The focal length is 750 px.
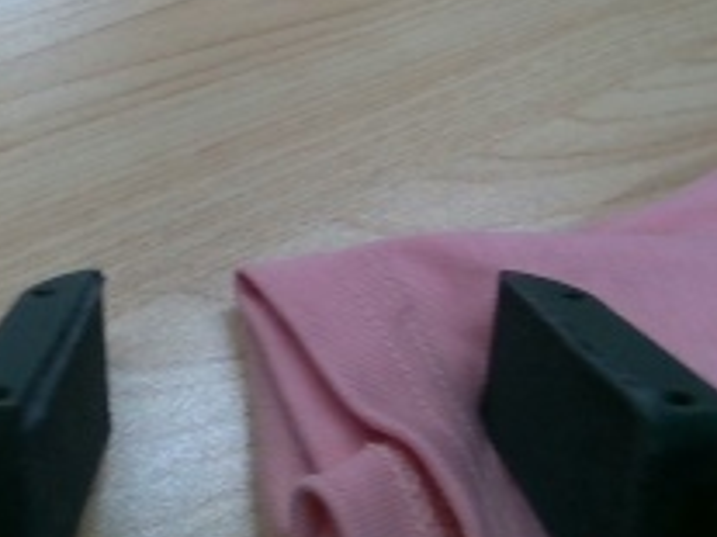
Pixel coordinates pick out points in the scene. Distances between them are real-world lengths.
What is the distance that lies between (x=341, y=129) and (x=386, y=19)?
0.104ft

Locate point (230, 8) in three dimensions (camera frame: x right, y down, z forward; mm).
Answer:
(-26, -52, 149)

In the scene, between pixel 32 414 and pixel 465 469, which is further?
pixel 465 469

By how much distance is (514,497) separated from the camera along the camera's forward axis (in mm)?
92

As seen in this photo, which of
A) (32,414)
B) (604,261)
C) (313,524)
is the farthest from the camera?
(604,261)

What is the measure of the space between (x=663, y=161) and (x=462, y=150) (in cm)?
3.9

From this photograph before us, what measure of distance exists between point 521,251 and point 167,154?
61mm

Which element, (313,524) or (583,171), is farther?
(583,171)

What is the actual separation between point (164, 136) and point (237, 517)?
67mm

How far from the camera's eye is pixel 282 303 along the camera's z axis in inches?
3.92

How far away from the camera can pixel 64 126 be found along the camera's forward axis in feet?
0.41

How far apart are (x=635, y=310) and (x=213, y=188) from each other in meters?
0.07

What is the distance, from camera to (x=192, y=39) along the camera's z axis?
5.61 inches

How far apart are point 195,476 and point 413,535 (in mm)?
34

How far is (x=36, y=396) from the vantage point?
0.07 metres

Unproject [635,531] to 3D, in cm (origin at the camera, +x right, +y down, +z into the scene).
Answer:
(2.4, 2.4, 7.1)

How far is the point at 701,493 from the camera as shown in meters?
0.07

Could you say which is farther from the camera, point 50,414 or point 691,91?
point 691,91

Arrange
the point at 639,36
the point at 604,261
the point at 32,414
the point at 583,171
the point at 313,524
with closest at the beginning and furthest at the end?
1. the point at 32,414
2. the point at 313,524
3. the point at 604,261
4. the point at 583,171
5. the point at 639,36

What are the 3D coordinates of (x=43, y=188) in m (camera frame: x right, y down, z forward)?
(-0.053, -0.013, 0.119)

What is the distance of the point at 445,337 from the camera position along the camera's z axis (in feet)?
0.33

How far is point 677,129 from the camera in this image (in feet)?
0.52

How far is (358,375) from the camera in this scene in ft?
0.31
